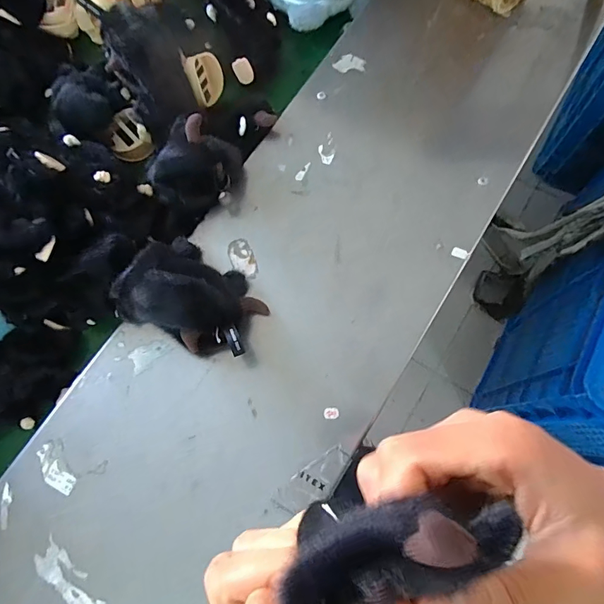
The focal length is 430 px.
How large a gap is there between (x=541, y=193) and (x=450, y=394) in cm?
59.7

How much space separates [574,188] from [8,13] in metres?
1.175

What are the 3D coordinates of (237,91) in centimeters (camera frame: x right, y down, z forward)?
(-7.4, -24.1, 48.8)

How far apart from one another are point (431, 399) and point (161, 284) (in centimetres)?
84.0

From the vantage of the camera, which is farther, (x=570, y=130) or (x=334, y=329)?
(x=570, y=130)

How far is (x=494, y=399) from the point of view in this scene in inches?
33.58

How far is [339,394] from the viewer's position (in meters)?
0.364

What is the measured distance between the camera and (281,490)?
1.129 ft

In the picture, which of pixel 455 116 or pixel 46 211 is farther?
pixel 455 116

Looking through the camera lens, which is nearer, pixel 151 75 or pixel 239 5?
pixel 151 75

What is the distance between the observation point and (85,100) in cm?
42.9

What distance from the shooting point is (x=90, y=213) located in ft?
1.307

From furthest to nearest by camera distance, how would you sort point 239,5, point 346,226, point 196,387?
1. point 239,5
2. point 346,226
3. point 196,387

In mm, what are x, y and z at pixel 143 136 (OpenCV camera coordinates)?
(-167, -175, 451)

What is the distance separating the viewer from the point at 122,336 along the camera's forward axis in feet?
1.291

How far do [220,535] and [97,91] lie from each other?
0.456 metres

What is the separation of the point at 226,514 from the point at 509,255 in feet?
3.346

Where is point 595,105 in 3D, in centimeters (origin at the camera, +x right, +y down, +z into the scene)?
(64.0, -42.9, 93.1)

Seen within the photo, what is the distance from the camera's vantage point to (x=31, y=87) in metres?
0.445

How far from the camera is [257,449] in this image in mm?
354

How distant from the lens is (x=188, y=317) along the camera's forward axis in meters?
0.355

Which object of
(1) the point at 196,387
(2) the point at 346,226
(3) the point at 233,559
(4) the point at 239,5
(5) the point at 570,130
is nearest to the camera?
(3) the point at 233,559

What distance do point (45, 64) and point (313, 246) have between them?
1.188 feet
